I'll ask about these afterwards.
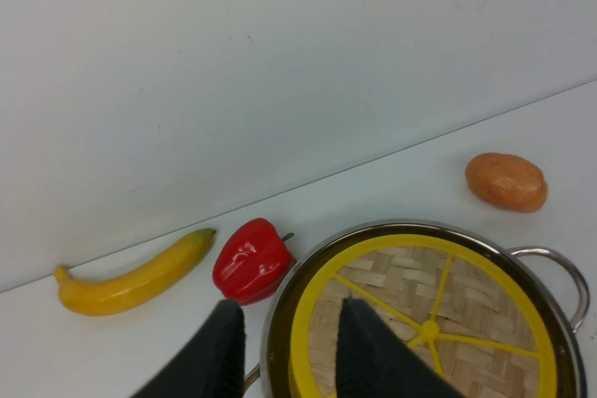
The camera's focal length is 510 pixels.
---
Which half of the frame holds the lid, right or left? right
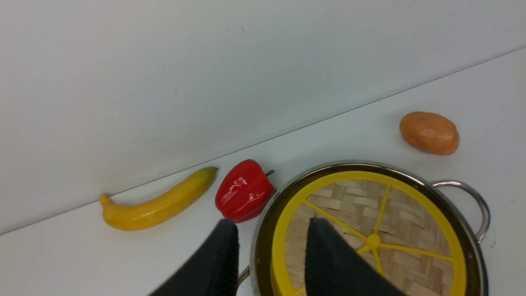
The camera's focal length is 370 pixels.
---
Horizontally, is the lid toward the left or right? right
